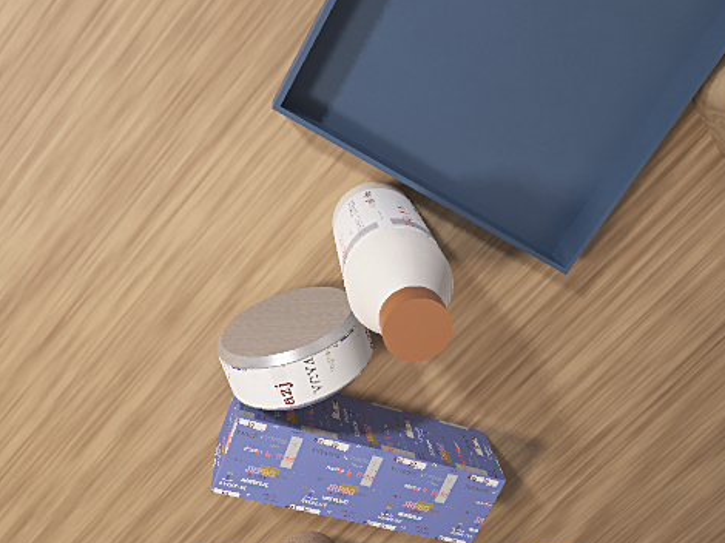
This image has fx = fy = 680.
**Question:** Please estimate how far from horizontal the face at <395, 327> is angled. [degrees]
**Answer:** 0 degrees.

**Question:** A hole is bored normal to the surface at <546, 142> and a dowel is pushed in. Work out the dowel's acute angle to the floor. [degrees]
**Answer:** 90 degrees.

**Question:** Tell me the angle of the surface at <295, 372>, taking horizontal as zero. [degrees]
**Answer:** 1 degree.

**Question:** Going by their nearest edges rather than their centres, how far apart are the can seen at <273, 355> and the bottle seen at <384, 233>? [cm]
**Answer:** 1 cm.

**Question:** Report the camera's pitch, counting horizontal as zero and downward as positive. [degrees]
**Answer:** 67 degrees.

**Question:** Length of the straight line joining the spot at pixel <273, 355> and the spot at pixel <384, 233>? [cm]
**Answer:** 9 cm.

